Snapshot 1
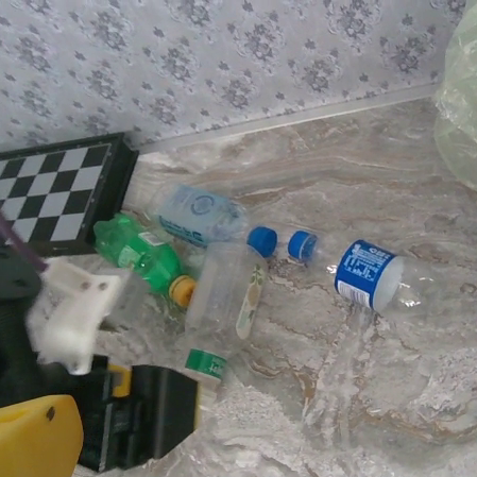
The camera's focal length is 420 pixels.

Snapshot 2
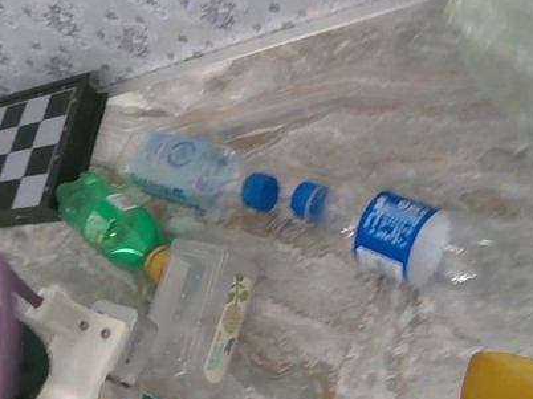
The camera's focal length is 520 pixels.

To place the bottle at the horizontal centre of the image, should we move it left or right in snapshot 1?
left
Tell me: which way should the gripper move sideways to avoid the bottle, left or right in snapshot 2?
right
